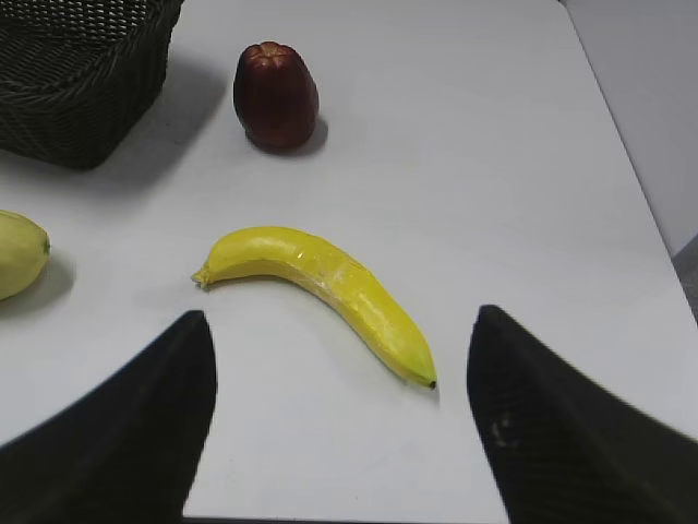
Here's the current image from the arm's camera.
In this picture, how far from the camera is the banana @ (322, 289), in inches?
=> 14.1
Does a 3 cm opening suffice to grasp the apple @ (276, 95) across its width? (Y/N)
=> N
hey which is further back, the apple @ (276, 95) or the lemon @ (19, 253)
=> apple
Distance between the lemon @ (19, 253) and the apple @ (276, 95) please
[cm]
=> 20.8
